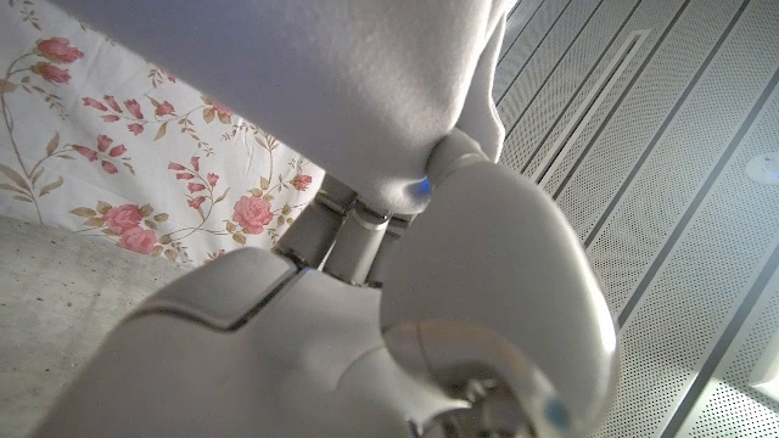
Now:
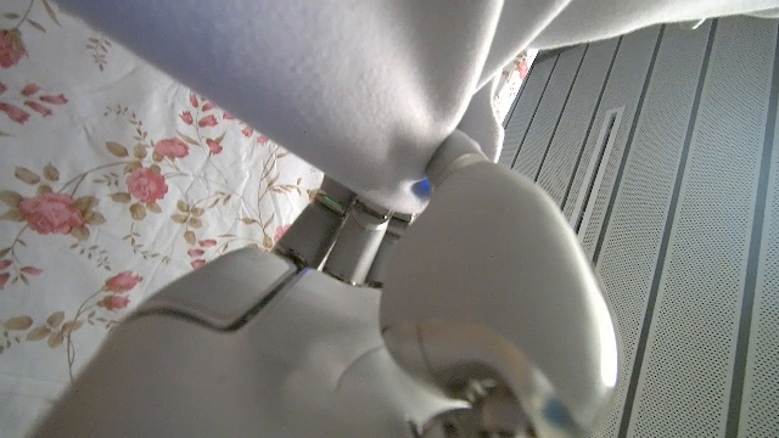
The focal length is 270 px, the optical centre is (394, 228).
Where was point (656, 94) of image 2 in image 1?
[690, 18]
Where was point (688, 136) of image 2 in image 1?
[698, 73]
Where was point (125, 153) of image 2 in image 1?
out of view
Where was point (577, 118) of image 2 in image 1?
[599, 32]
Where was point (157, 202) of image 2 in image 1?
out of view
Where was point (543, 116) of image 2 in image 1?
[566, 23]
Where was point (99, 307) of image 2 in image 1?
[33, 73]
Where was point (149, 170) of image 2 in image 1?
out of view
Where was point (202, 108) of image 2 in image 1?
out of view
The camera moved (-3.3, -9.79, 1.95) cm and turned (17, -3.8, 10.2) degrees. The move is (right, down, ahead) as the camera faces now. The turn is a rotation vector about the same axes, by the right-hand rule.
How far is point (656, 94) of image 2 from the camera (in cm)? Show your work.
Same point in image 1: (690, 18)
Lens distortion: small, but non-square pixels can throw off triangulation
Estimated depth ≈ 132.5 cm
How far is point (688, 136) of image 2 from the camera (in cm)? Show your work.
Same point in image 1: (698, 73)
Lens distortion: small, but non-square pixels can throw off triangulation
Estimated depth ≈ 113.2 cm
